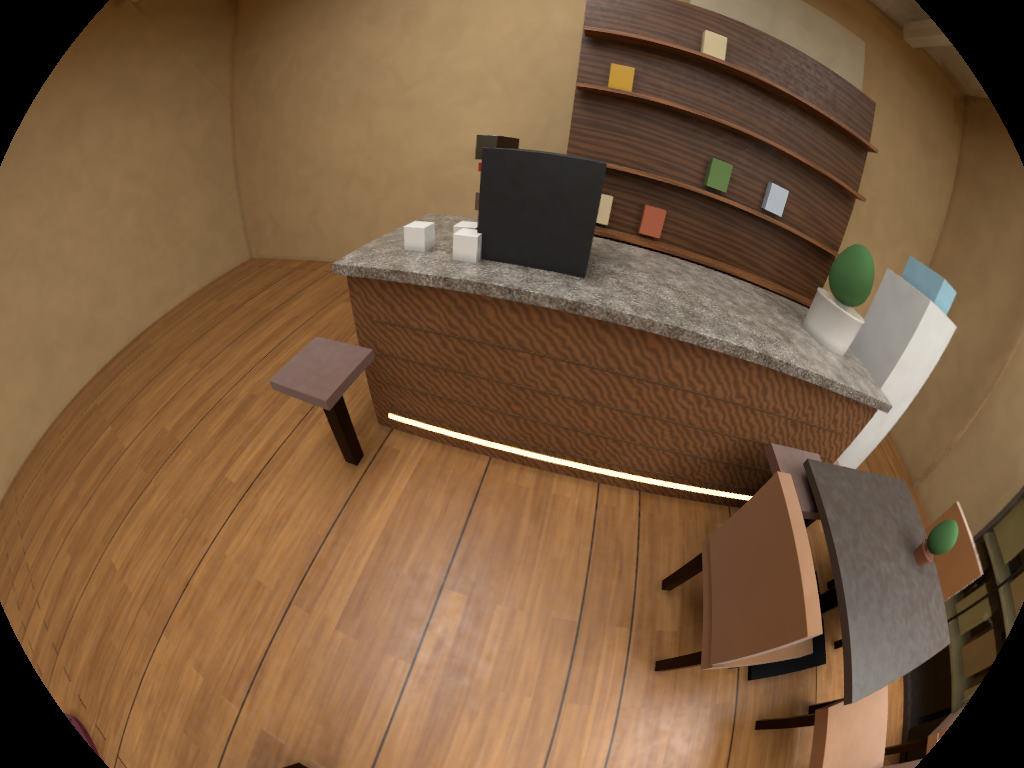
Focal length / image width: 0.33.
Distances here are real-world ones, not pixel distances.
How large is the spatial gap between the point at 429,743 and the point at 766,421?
1.906 metres

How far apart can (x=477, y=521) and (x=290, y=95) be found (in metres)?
4.888

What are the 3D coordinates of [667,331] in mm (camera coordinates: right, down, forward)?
(526, -177, 1042)

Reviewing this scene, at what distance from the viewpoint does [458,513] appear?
4.940ft

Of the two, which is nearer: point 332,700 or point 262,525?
point 332,700

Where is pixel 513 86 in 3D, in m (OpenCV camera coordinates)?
(0.013, -2.627, 2.142)

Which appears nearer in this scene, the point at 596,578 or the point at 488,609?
the point at 488,609

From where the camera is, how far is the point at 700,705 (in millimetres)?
787

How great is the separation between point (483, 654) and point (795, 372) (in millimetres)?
1636

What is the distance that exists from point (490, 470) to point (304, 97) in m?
4.484

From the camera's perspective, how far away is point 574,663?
1000mm

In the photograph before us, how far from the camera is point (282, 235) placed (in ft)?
11.951

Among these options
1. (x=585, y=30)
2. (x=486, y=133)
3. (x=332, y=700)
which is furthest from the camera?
(x=486, y=133)

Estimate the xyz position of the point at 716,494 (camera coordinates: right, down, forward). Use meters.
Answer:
(1.125, 0.608, 1.540)

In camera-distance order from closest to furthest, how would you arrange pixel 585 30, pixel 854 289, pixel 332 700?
pixel 332 700 → pixel 854 289 → pixel 585 30

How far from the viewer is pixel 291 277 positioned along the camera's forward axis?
11.115 ft

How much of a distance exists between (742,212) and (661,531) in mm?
2272

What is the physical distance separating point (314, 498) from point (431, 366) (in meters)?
0.929

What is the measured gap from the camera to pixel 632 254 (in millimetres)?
1583

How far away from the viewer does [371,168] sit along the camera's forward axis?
2.888 metres

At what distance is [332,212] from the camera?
10.851 feet

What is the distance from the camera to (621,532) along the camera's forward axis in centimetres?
148.4

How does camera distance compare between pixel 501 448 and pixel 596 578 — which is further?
pixel 501 448
